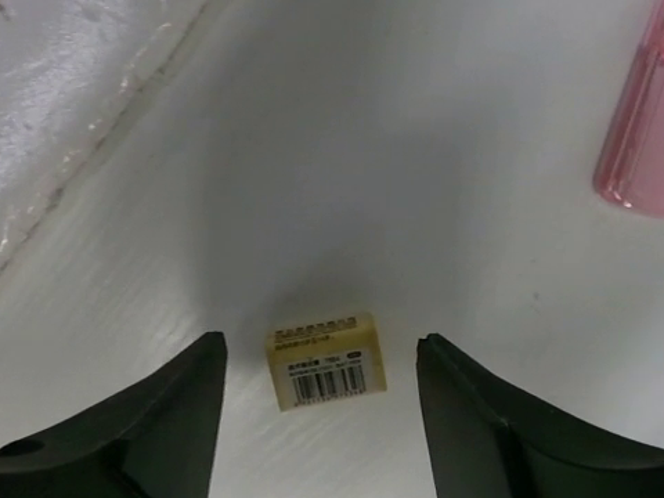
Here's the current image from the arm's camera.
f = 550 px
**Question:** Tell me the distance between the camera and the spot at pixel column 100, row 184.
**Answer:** 14.7 cm

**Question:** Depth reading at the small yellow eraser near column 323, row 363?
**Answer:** 15.2 cm

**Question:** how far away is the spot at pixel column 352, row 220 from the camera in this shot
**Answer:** 15.1 cm

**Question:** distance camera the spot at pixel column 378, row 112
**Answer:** 14.5 cm

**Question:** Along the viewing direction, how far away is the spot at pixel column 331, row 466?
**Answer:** 17.0 cm

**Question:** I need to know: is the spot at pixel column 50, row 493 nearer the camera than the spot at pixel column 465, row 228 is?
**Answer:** yes

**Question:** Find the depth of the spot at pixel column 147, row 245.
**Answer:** 15.1 cm

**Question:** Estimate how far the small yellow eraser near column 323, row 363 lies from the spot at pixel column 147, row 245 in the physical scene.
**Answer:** 5.9 cm

